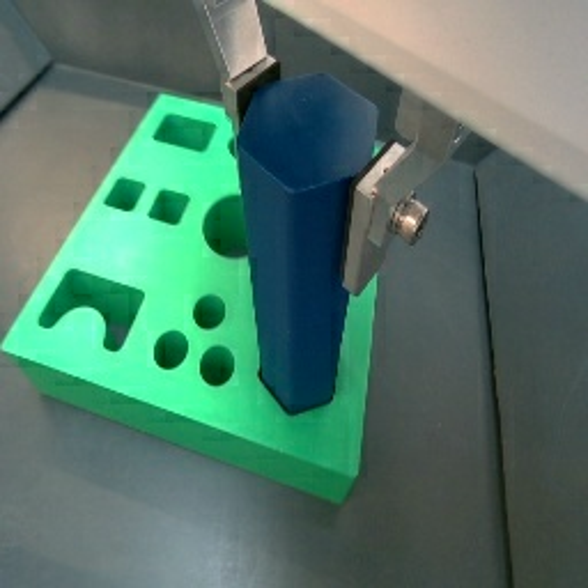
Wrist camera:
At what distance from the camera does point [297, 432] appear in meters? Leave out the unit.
0.211

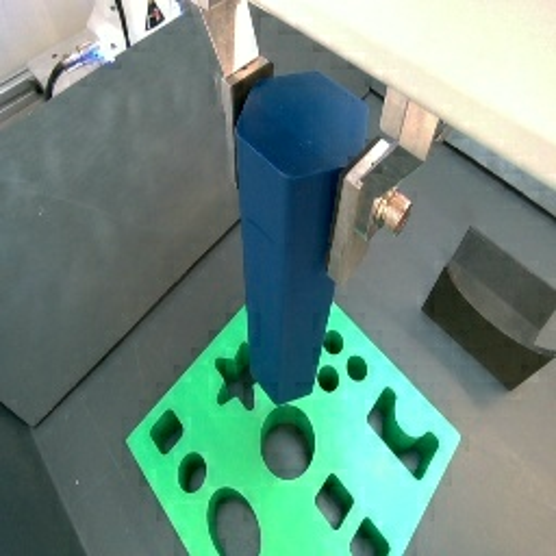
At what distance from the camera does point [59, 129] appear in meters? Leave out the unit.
0.354

